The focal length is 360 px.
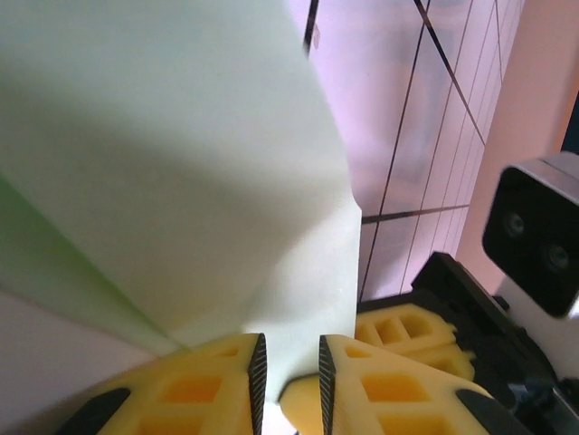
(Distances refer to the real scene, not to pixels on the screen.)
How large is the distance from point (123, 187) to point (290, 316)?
0.250 ft

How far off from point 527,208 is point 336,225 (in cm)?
6.6

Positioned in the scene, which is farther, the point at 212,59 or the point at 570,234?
the point at 570,234

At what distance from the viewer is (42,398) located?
0.191 ft

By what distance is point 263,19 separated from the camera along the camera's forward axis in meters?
0.079

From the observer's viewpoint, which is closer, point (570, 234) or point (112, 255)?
point (112, 255)

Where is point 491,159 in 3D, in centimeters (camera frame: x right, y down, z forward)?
(36.8, -10.8, 64.1)

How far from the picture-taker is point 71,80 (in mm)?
50

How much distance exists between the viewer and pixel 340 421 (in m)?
0.066

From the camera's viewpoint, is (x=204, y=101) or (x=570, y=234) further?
(x=570, y=234)

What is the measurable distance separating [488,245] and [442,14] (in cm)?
13.4

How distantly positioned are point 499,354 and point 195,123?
0.416 ft

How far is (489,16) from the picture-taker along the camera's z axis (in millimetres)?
323

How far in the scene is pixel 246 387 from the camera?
0.068 meters

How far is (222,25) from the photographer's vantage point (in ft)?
0.230

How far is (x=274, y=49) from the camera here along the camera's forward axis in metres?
0.085

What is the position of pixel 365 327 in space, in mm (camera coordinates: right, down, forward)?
(29, 41, 136)

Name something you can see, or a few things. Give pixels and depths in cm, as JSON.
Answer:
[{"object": "paper plane", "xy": [181, 163], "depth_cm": 7.0}]
